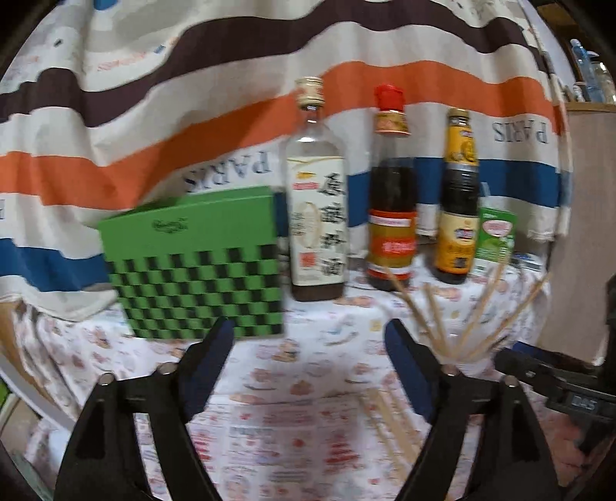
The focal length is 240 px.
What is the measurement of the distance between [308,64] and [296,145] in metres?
0.144

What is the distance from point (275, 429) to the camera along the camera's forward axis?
0.795ft

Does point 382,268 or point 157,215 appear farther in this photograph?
point 382,268

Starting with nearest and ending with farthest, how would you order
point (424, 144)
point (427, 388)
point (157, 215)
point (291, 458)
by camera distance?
point (427, 388)
point (157, 215)
point (291, 458)
point (424, 144)

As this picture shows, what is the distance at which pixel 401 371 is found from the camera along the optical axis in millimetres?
87

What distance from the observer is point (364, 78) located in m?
0.222

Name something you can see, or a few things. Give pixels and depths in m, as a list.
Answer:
- green checkered box (193, 266): 0.185 m
- striped cloth backdrop (193, 96): 0.191 m

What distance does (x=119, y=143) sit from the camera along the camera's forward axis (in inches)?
7.40

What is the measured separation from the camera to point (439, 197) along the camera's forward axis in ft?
0.914

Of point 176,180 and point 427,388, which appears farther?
point 176,180

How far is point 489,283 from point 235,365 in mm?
378

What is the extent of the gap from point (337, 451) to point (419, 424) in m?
0.111

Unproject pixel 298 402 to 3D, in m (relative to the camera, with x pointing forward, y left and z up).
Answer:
(0.287, 0.011, -0.203)

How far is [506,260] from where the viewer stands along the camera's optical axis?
0.888 ft

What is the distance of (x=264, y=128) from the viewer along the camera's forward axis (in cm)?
28.4

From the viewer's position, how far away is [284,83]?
259 mm

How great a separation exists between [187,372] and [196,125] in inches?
10.18

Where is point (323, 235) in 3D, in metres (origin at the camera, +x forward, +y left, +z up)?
(0.248, -0.018, 0.023)
